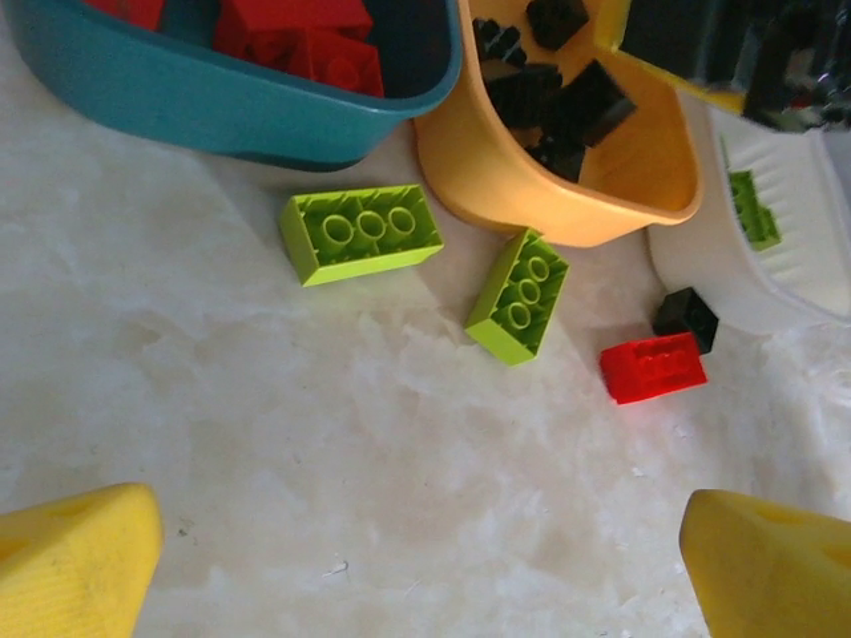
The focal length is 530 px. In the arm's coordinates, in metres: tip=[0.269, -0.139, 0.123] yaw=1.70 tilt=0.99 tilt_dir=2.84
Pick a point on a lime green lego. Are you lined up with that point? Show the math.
Lime green lego: pixel (343, 233)
Going straight down, the gripper lands at: (248, 528)
Offset right in the picture ≈ 0.018 m
Offset up in the picture ≈ 0.114 m
Picture right, in the arm's axes = (cos(yaw), sin(yaw)) = (cos(1.70), sin(1.70)) = (-0.129, 0.992)
Picture up, in the arm's axes = (-sin(yaw), cos(yaw)) = (-0.992, -0.129)
Move = offset right × picture right + offset up × picture up = 0.018 × (-0.129, 0.992) + 0.114 × (-0.992, -0.129) = (-0.115, 0.003) m
Target = tip + move = (0.269, -0.139) + (-0.115, 0.003) = (0.154, -0.136) m
Length of the move = √((-0.115)² + 0.003²) = 0.115 m
Lined up (within 0.02 m)? 0.115 ≥ 0.02, so no
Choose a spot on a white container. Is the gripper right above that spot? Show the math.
White container: pixel (817, 266)
Going straight down, the gripper lands at: (248, 528)
Offset right in the picture ≈ 0.385 m
Offset up in the picture ≈ 0.190 m
Picture right, in the arm's axes = (cos(yaw), sin(yaw)) = (cos(1.70), sin(1.70)) = (-0.129, 0.992)
Picture up, in the arm's axes = (-sin(yaw), cos(yaw)) = (-0.992, -0.129)
Move = offset right × picture right + offset up × picture up = 0.385 × (-0.129, 0.992) + 0.190 × (-0.992, -0.129) = (-0.238, 0.357) m
Target = tip + move = (0.269, -0.139) + (-0.238, 0.357) = (0.031, 0.218) m
Length of the move = √((-0.238)² + 0.357²) = 0.429 m
Lined up (within 0.02 m)? 0.429 ≥ 0.02, so no
